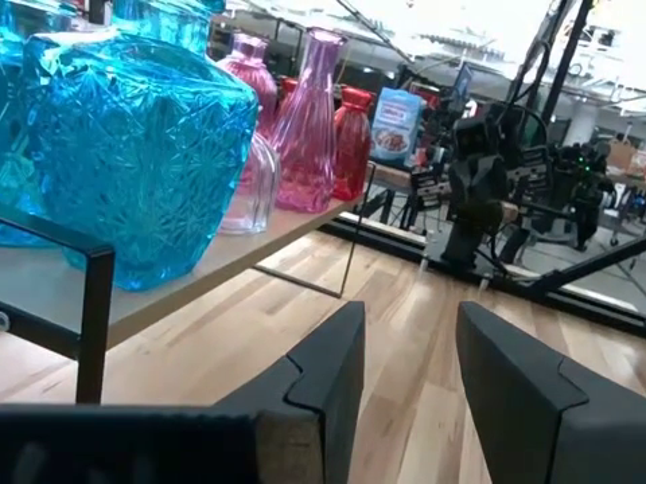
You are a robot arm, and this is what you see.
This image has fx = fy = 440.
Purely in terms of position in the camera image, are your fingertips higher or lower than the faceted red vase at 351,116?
lower
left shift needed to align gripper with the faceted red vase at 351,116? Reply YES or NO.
YES
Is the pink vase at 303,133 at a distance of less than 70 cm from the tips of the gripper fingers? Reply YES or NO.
YES
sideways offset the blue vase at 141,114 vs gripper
left 9 cm
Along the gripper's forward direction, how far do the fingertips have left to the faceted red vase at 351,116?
34 cm
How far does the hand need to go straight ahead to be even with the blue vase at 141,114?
6 cm
